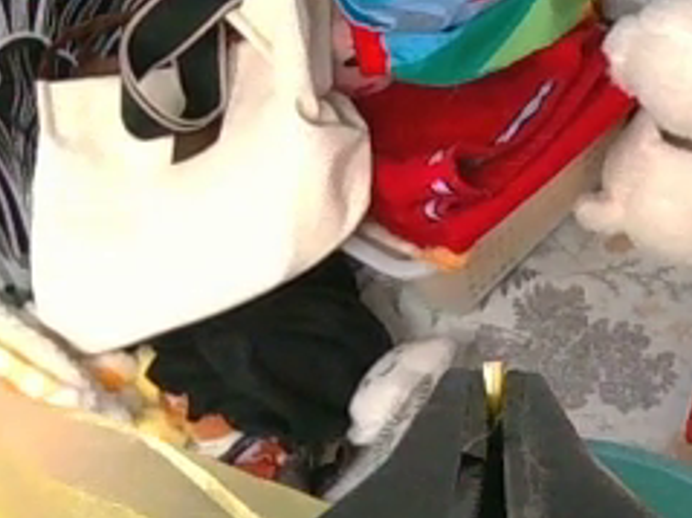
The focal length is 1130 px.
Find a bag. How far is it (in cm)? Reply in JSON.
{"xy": [152, 235], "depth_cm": 81.6}
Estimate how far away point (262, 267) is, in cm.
75.6
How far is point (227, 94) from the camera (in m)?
0.814
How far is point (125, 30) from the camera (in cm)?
76.7
